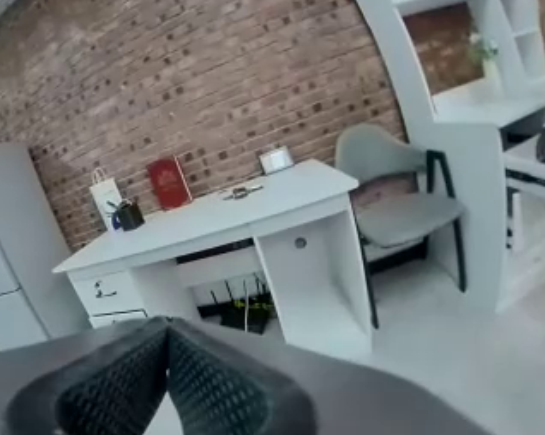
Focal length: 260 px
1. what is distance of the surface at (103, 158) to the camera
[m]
1.231 m from the camera.
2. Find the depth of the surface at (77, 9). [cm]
About 93.8 cm.
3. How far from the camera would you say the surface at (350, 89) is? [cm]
It's roughly 129.3 cm from the lens.
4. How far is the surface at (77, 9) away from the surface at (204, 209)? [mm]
Roughly 1437 mm.
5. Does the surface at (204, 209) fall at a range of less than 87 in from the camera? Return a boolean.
True
